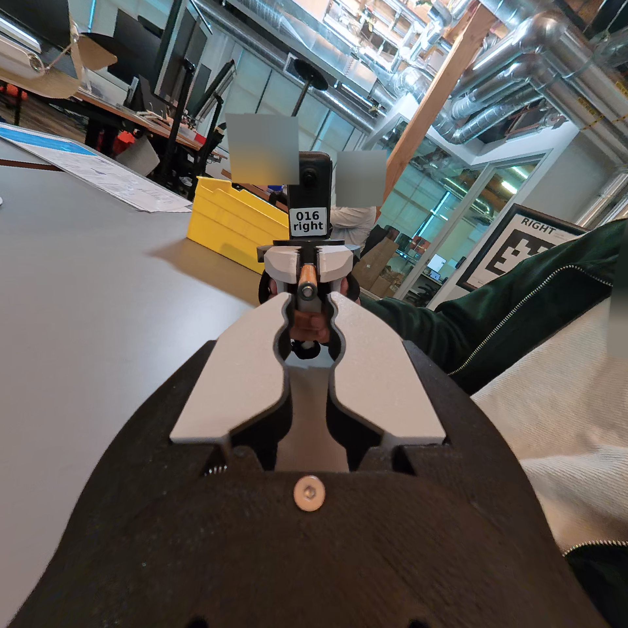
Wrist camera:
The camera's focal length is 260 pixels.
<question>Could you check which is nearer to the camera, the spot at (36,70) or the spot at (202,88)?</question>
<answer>When the spot at (36,70) and the spot at (202,88) are compared by distance to the camera, the closer is the spot at (36,70).</answer>
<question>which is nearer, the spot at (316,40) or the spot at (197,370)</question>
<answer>Of the spot at (316,40) and the spot at (197,370), nearest the camera position is the spot at (197,370).</answer>
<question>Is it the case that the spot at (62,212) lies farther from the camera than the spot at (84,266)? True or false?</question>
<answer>True</answer>
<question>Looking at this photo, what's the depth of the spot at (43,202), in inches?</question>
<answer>Seen from the camera, the spot at (43,202) lies at a depth of 12.6 inches.</answer>
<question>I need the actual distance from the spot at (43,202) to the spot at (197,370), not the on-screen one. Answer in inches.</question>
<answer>In the real scene, the spot at (43,202) and the spot at (197,370) are separated by 16.0 inches, point to point.</answer>
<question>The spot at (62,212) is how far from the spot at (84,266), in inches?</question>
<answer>The Euclidean distance from the spot at (84,266) to the spot at (62,212) measures 5.1 inches.</answer>
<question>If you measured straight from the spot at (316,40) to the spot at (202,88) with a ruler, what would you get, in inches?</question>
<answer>Between the spot at (316,40) and the spot at (202,88), the distance is 87.9 inches.</answer>
